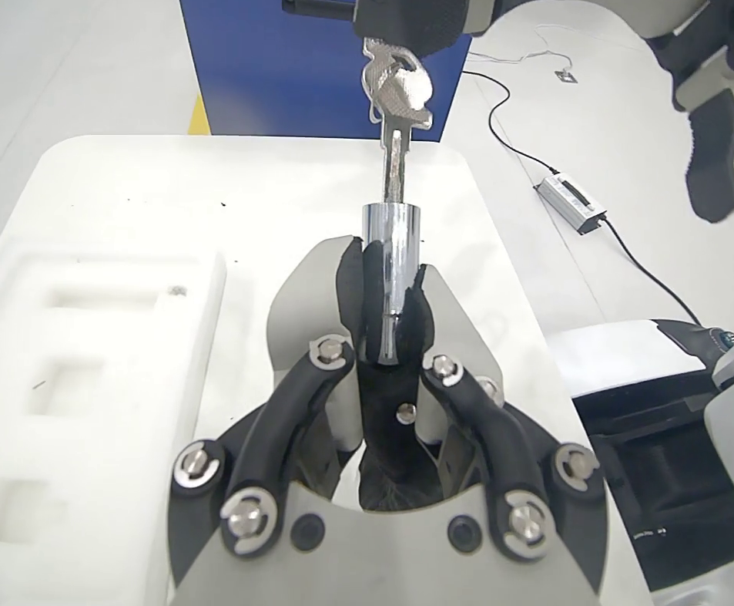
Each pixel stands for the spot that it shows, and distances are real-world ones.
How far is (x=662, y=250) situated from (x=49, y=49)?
285.8 cm

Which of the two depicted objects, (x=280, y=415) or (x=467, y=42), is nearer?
(x=280, y=415)

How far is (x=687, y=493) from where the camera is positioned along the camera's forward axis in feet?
2.00

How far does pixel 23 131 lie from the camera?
51.22 inches

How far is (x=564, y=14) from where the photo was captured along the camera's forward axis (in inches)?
106.17

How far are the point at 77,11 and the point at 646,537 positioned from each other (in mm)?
3020

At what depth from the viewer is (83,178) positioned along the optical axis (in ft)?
1.50

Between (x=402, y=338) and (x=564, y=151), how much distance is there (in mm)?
1972

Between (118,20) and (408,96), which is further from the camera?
(118,20)

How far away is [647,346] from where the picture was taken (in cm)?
73.6

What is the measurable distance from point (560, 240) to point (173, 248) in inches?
54.05

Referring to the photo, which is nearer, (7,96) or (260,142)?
(260,142)

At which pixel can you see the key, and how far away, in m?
[396,91], 0.114 m

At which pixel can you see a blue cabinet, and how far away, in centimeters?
(288, 52), 50.4 centimeters

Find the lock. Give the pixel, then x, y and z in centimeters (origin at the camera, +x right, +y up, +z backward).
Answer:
(392,261), at (0.7, 1.2, -10.7)

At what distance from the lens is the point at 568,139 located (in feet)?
5.65

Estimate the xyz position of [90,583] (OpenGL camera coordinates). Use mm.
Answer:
(-176, -178, -238)

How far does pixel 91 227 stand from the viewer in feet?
1.39

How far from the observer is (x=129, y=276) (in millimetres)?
361

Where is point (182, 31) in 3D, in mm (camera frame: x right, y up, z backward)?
(-939, 1365, -1757)

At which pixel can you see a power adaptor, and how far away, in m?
[569,196], 1.396 m

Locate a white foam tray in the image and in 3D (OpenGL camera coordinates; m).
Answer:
(35, 361), at (-0.277, -0.049, -0.313)
